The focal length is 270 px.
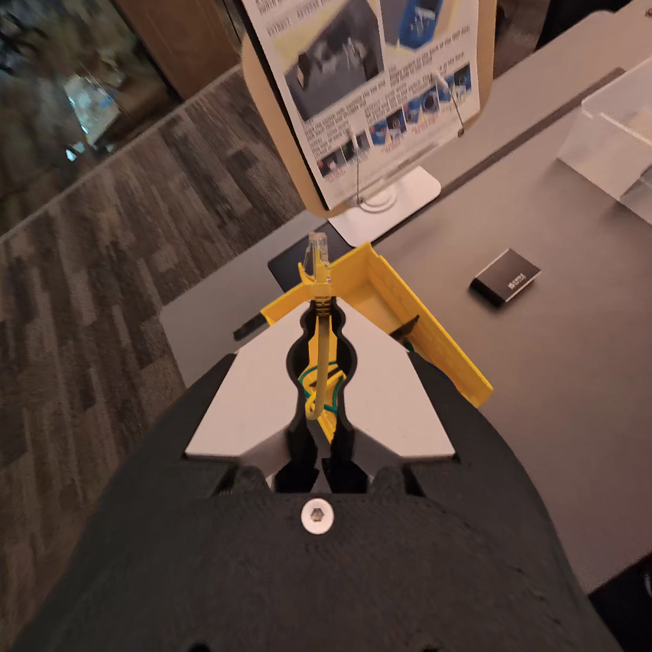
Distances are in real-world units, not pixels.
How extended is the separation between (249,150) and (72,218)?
56.90 inches

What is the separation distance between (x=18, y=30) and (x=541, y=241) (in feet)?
19.95

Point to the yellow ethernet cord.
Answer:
(323,356)

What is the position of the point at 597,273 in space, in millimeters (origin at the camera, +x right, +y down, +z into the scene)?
(446, -86, 450)

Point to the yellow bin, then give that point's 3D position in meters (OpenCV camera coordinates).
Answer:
(423, 315), at (0.143, -0.015, 0.399)

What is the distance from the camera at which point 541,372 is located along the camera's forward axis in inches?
16.70

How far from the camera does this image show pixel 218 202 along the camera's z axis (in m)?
1.73

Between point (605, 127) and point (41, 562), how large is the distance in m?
2.41

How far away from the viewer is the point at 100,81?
221.8cm

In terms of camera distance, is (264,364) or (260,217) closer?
(264,364)

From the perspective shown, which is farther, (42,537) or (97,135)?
(97,135)

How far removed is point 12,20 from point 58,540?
570.9 cm

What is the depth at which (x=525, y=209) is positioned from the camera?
511mm

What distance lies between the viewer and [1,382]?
1687 millimetres

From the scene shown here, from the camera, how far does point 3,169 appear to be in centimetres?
251.0

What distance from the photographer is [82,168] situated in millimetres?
2212

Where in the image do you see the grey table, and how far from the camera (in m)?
(529, 370), 0.428 m

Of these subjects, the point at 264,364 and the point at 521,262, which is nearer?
the point at 264,364

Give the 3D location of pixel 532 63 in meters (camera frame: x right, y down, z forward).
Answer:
(0.462, -0.587, 0.612)

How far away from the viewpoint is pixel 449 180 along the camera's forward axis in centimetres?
56.6
